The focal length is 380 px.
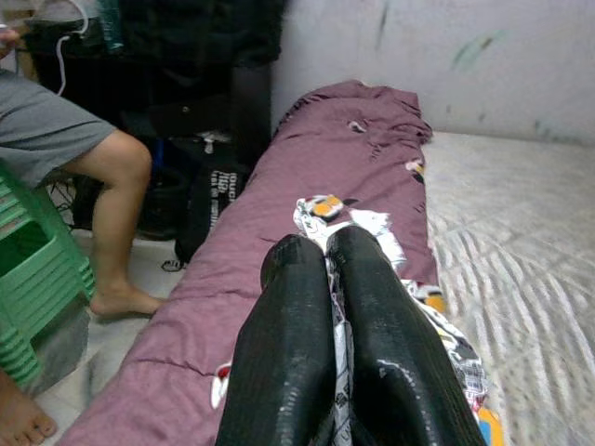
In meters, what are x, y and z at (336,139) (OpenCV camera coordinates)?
(0.109, -0.225, 1.067)

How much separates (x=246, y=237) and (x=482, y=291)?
0.42 metres

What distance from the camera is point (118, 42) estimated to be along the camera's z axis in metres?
1.19

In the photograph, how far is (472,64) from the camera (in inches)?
47.72

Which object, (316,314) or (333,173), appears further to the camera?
(333,173)

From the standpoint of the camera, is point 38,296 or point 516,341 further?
point 38,296

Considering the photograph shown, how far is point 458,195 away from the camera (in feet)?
2.99

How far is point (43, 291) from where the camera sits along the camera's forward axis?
2.937 feet

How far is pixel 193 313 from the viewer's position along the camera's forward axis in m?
0.54

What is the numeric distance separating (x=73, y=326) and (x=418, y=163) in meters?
1.01

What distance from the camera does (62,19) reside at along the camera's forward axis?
1.17 m

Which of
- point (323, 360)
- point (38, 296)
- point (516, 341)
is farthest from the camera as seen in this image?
point (38, 296)

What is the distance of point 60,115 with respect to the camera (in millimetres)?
855

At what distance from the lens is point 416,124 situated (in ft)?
3.85

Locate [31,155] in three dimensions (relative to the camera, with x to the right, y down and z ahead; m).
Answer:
(-0.583, -0.140, 0.823)

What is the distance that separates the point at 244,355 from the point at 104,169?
3.131ft

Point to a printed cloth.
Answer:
(373, 224)

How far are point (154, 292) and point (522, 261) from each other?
0.98 metres
